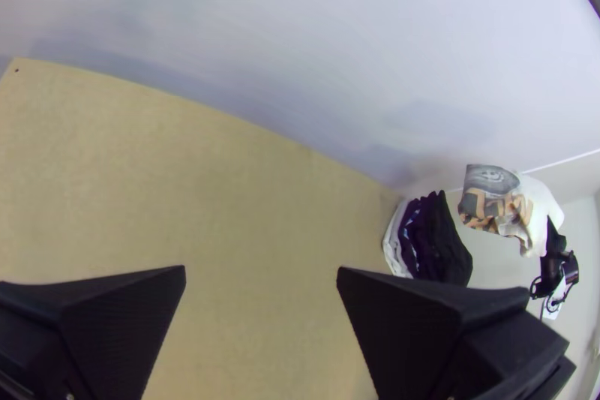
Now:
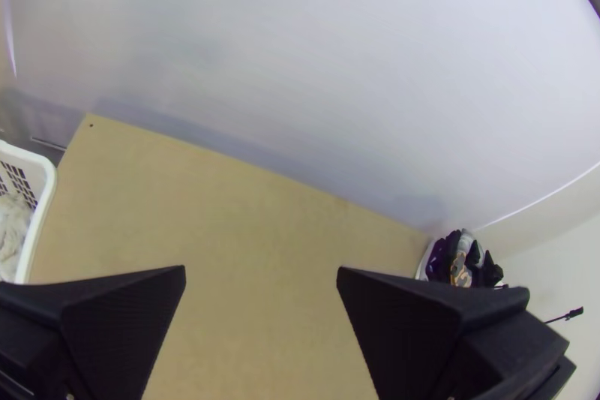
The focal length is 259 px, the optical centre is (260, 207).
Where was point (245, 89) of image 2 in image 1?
[197, 16]
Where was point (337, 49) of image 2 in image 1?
out of view
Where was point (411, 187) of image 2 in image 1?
[383, 140]
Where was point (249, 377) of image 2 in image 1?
[198, 359]
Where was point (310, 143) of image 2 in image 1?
[272, 82]
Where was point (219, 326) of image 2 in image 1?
hidden
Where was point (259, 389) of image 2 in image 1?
[211, 370]
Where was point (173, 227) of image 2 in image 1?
[100, 181]
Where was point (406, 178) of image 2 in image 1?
[379, 130]
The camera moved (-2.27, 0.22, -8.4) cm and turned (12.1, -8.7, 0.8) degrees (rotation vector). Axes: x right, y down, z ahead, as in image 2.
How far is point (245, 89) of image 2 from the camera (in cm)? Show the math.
Same point in image 1: (197, 16)
Lens distortion: too large to triangulate
Depth ≈ 49.9 cm
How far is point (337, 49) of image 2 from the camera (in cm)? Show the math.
Same point in image 1: out of view, so can't triangulate
Depth ≈ 39.0 cm
